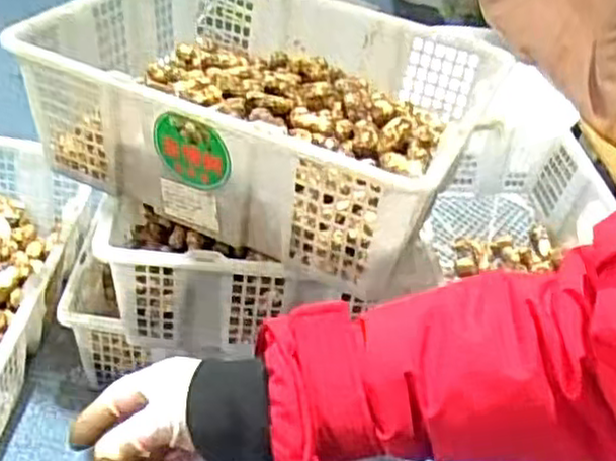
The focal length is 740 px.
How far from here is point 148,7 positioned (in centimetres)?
92.5

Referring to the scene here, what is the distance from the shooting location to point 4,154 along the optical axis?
3.731ft

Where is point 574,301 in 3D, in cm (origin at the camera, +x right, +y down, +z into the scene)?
(14.9, 4.0, 41.6)

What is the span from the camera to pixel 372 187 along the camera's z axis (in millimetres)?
626

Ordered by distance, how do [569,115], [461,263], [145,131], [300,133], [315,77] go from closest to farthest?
[145,131] < [300,133] < [315,77] < [461,263] < [569,115]

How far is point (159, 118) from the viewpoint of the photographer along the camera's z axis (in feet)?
2.256

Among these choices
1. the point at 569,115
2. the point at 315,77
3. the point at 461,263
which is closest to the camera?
the point at 315,77

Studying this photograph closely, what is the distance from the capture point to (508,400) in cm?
41.8

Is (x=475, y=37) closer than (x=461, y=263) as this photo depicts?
No

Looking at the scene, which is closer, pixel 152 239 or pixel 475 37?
pixel 152 239

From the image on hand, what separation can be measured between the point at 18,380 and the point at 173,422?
0.602 m

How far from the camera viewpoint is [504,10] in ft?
4.929

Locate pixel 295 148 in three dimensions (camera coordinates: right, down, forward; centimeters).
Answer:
(-1.0, -7.0, 62.5)

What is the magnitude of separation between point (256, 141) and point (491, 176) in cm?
82.3

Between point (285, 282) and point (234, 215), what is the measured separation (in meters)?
0.096

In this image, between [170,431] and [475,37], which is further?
[475,37]

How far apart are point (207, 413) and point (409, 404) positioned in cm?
12.1

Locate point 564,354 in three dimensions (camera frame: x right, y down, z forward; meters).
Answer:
(0.141, 0.068, 0.409)

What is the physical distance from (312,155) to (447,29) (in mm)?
1061

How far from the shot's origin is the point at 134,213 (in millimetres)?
890

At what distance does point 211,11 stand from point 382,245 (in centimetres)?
49.0

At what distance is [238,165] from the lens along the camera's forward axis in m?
0.686

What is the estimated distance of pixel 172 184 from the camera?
74.7cm
